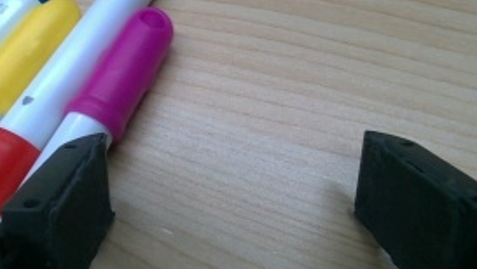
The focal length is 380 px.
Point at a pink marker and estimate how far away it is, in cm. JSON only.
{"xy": [123, 68], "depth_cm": 11.2}
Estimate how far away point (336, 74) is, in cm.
12.9
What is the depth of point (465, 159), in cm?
11.3
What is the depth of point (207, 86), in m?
0.127
